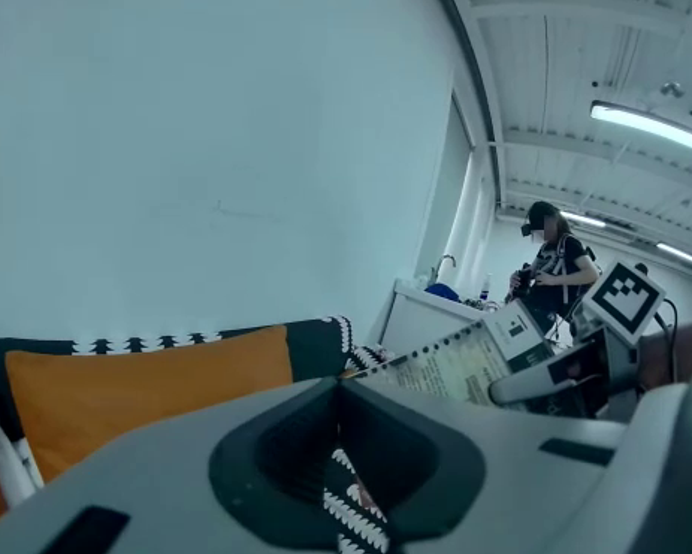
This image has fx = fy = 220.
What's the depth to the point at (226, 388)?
Depth: 34.9 centimeters.
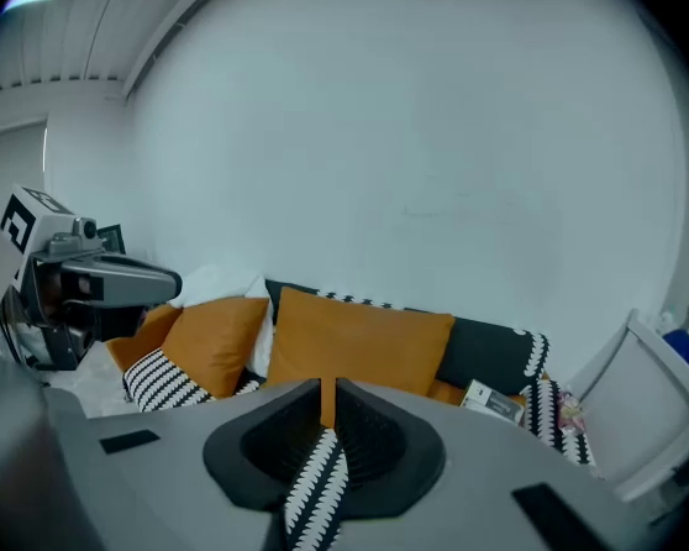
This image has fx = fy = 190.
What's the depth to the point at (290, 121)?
Depth: 54.4 centimeters.
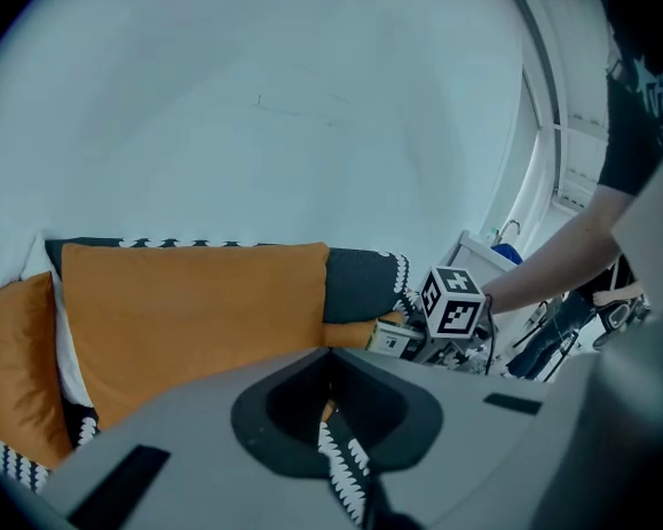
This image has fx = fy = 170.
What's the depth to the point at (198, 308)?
Depth: 20.8 centimeters.
